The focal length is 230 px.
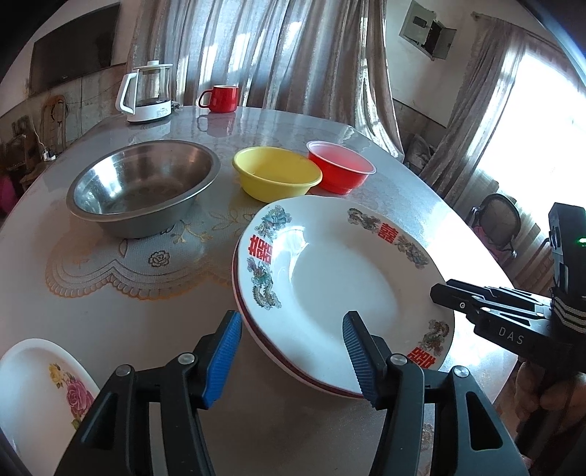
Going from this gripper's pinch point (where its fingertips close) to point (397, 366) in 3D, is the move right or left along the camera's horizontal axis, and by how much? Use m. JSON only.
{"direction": "right", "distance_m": 0.039}

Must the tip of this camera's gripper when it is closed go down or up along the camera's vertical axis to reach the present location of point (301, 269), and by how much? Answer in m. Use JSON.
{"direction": "up", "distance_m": 0.023}

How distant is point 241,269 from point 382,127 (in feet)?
6.72

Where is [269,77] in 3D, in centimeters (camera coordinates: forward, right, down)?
(132.0, -16.8, -137.1)

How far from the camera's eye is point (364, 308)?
0.19 metres

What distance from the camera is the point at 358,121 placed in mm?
1506

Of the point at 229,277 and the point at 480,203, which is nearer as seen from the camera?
the point at 229,277

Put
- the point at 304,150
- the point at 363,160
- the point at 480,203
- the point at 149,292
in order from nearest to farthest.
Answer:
the point at 149,292 < the point at 363,160 < the point at 304,150 < the point at 480,203

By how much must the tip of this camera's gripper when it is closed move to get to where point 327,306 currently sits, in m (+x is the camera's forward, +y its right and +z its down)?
(0.048, 0.029, 0.006)

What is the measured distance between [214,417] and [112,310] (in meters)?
0.11

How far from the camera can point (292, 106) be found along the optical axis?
1.52 m

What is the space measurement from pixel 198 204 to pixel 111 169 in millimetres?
126

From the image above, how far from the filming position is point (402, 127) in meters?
2.04

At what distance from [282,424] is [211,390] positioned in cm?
8.4

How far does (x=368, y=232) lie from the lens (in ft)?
0.76

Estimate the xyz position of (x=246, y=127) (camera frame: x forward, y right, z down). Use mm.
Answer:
(489, -113, -319)

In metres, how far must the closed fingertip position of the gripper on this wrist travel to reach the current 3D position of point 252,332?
0.03

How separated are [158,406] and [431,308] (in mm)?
231

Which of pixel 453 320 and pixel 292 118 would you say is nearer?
pixel 453 320

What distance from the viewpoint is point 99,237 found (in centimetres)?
17.4

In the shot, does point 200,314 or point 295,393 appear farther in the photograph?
point 200,314

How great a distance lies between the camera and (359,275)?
0.688ft

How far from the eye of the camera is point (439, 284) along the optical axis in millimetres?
169

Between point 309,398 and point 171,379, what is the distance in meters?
0.11

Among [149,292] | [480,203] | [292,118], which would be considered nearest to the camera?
[149,292]

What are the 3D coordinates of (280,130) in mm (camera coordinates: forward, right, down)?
(520, -29, -325)

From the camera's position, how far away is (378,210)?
1.108 ft
